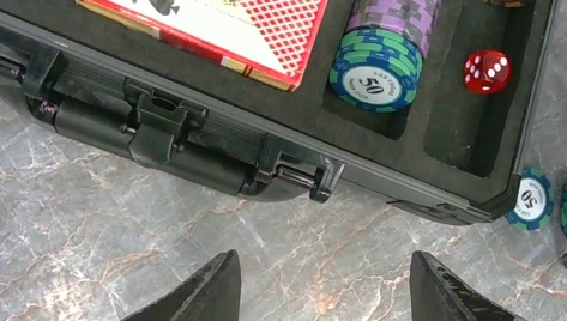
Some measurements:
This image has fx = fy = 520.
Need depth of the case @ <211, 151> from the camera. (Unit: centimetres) About 25.2 centimetres.
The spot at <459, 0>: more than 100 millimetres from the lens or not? Yes
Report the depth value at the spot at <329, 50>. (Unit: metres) The spot at <329, 50> sits about 0.229 metres away.
